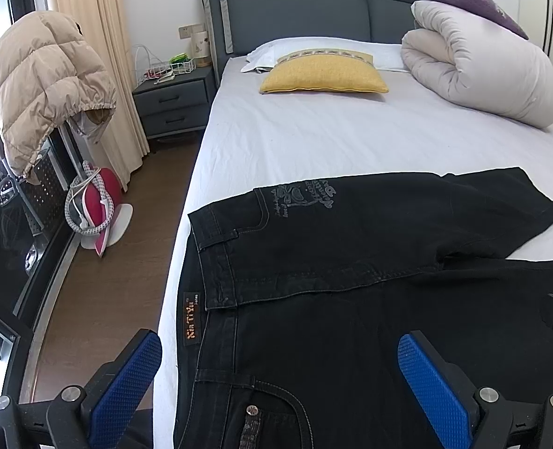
How far does the camera sit from the pants seen at (334, 323)?
Answer:
11 inches.
If you measured from the camera, how much farther would the point at (158, 39) be than the studded pocket seen at (262, 426)?
Answer:
52 inches.
How far off is the point at (53, 317) from whoever took this picture?
Answer:
39 inches.
